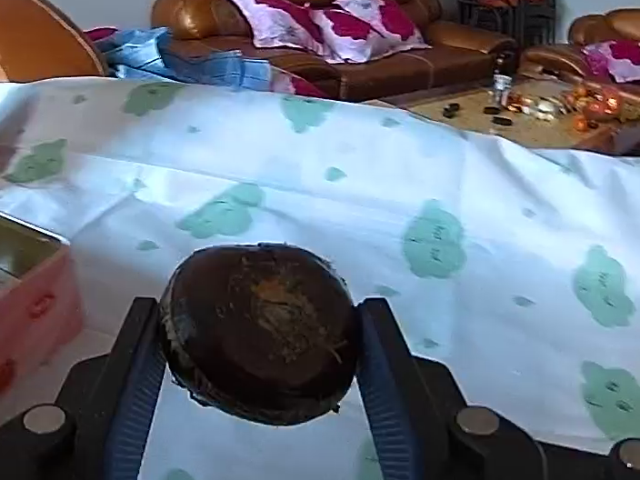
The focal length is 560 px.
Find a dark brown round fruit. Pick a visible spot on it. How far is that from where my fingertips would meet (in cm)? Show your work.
Where the fingertips would meet: at (260, 322), depth ≈ 12.9 cm
Dark brown round fruit: at (261, 328), depth ≈ 10.4 cm
Forward = object depth − fingertip depth = 10.4 − 12.9 = -2.5 cm
Right of the fingertips ≈ 0.0 cm
Down from the fingertips ≈ -0.6 cm
Distance = √(forward² + right² + down²) = √((-2.5)² + 0.0² + (-0.6)²) = 2.6 cm
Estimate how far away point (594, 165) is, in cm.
35.8
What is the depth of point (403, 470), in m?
0.072
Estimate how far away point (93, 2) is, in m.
2.570
